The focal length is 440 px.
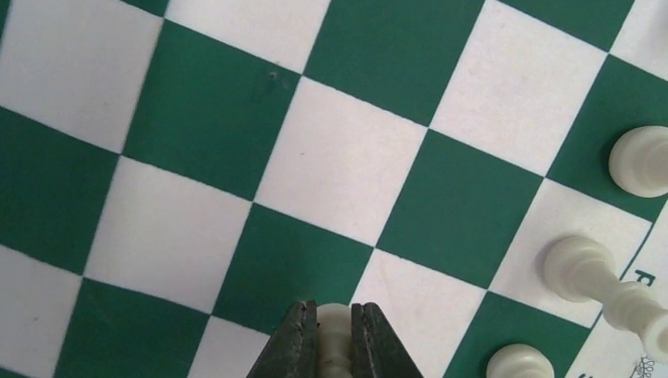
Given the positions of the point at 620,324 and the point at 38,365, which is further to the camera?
the point at 38,365

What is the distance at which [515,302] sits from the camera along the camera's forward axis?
13.4 centimetres

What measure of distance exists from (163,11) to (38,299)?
0.089 m

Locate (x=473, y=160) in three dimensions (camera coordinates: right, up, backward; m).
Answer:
(0.038, 0.008, -0.121)

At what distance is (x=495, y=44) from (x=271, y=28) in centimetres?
5.9

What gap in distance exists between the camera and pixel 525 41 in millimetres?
114

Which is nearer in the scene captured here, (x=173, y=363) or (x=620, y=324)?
(x=620, y=324)

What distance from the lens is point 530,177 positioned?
124mm

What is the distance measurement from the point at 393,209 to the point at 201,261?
5.6 centimetres

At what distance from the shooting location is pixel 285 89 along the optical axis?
0.113 m

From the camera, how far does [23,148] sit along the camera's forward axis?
0.370 feet

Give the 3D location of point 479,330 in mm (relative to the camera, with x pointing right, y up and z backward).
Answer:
(44, -43, -135)

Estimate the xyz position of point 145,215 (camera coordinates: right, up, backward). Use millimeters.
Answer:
(-52, -7, -119)

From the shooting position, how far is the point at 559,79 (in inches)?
4.60

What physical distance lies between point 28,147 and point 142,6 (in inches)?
1.91

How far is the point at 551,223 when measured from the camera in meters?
0.128

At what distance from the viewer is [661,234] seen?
0.130 meters

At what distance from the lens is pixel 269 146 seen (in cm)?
11.7

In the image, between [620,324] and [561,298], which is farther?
[561,298]

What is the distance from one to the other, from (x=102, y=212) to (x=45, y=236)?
18mm

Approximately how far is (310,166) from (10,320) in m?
0.098
